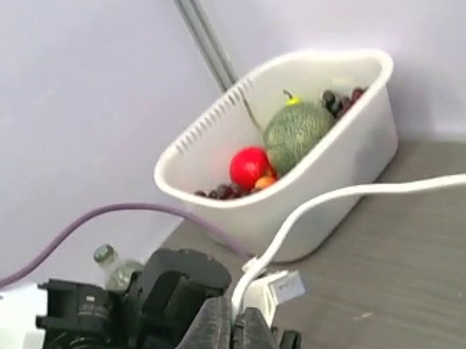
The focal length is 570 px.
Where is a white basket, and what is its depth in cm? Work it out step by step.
Position in the image: (357, 150)
Edges: (186, 208), (392, 74)
Size in the image = √((392 − 186)² + (208 − 74)²) = 246 px
True size ≈ 33.0 cm
Depth = focal length × true size / size in the image = 570 × 33.0 / 246 = 76.5 cm
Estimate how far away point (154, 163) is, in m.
1.019
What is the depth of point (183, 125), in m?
1.046
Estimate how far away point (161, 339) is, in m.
0.470
